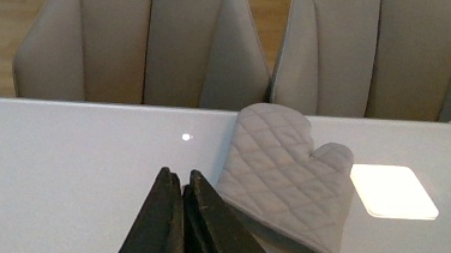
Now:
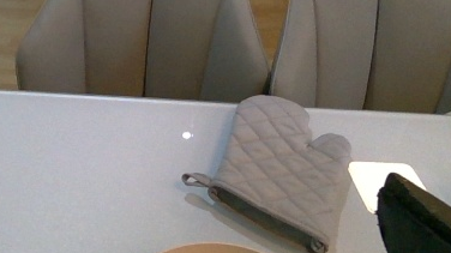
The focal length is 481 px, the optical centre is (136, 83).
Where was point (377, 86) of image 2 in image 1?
[379, 93]
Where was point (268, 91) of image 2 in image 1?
[268, 98]
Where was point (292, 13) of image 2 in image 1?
[292, 19]
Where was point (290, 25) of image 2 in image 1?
[291, 31]
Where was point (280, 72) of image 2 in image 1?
[280, 78]
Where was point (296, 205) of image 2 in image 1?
[298, 218]
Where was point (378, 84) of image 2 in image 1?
[380, 90]
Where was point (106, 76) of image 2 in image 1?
[104, 82]
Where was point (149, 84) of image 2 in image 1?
[148, 90]
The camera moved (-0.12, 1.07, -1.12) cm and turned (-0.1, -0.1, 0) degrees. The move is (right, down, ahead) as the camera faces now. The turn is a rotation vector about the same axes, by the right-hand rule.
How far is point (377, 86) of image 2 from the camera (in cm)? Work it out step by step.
In image 1: (379, 93)
Lens distortion: small
With the camera's turn undone = (379, 93) rotated by (0.1, 0.1, 0) degrees = (380, 92)
Shift in y = 92 − 86 = 6 px, too small to triangulate
Depth ≈ 90.5 cm
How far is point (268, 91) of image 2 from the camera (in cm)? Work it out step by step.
In image 1: (268, 98)
Lens distortion: small
With the camera's turn undone = (268, 98) rotated by (0.1, 0.1, 0) degrees = (269, 97)
Shift in y = 97 − 91 = 6 px, too small to triangulate
Depth ≈ 85.0 cm
